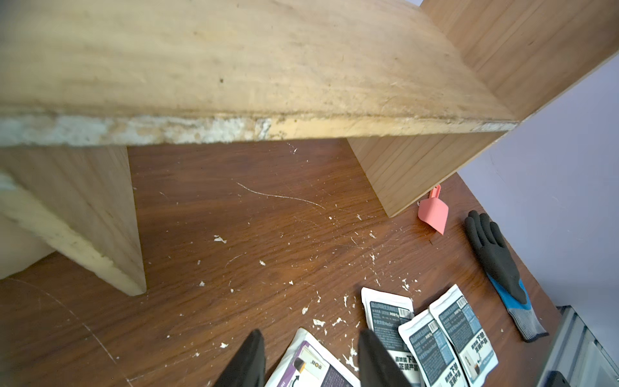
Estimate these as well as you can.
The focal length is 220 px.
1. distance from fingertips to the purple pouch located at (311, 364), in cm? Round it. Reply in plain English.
From the end effector fingertips to the purple pouch located at (311, 364) it is 19 centimeters.
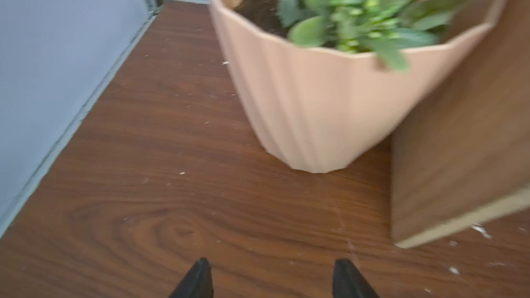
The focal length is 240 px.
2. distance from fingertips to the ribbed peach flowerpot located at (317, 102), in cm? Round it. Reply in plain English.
From the end effector fingertips to the ribbed peach flowerpot located at (317, 102) it is 9 centimeters.
